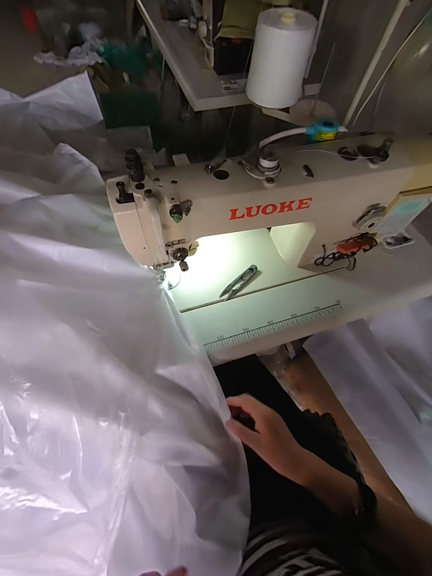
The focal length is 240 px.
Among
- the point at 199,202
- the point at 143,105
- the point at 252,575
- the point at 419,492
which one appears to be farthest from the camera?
the point at 143,105

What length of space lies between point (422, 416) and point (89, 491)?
2.158 ft

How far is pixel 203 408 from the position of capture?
1.388 ft

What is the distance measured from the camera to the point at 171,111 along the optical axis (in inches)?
77.29

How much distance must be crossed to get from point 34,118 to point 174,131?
122.9cm

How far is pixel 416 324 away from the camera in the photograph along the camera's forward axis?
69.9 centimetres

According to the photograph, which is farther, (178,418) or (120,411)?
(178,418)

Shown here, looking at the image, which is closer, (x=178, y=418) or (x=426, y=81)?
(x=178, y=418)

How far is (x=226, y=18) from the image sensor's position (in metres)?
0.787

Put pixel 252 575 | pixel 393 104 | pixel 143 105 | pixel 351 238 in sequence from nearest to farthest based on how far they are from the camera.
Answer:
pixel 252 575, pixel 351 238, pixel 393 104, pixel 143 105

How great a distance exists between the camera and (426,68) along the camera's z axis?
0.725 m

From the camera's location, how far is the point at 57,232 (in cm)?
41.8

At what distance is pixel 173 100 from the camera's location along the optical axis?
192.1 cm

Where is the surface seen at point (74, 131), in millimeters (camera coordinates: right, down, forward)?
(-677, -746, 1147)

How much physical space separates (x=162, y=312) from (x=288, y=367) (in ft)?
2.982

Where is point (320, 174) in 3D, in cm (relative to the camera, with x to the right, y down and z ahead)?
(14.5, -15.7, 33.3)

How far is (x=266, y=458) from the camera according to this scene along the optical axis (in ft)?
1.223

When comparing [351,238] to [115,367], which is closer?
[115,367]

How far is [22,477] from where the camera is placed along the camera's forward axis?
1.058 ft

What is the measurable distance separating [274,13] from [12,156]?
2.326 feet

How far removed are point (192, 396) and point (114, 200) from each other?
336mm

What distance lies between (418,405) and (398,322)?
298 mm

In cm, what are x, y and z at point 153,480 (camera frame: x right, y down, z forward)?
(-12.5, 38.3, 47.8)
